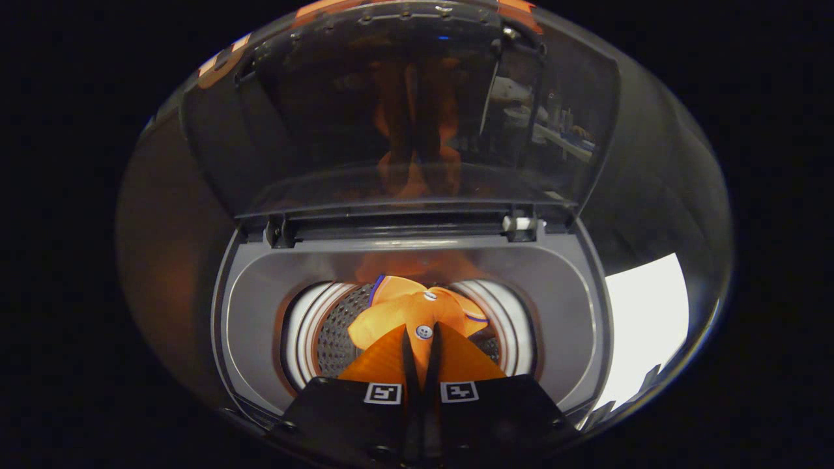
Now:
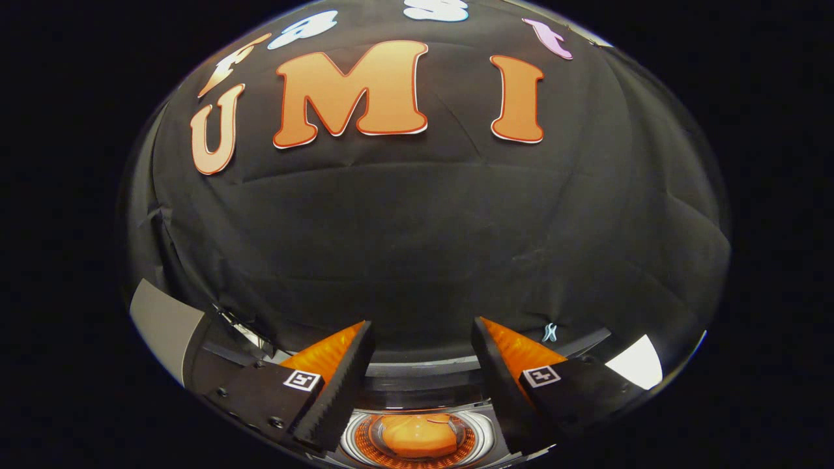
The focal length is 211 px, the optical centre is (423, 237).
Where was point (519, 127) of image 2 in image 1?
out of view
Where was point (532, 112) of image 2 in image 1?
out of view
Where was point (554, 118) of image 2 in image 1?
out of view
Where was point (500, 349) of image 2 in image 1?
on the gripper
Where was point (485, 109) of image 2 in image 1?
out of view
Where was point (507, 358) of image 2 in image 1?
on the gripper
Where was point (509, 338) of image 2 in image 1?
on the gripper
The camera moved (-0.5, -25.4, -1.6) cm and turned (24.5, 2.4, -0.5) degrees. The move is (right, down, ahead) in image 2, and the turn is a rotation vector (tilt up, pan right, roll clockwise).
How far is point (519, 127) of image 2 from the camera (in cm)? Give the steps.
Match in image 1: out of view, so can't triangulate
Depth by eye ≈ 43.2 cm
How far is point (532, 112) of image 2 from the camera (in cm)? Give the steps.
Match in image 1: out of view, so can't triangulate
Depth by eye ≈ 40.7 cm
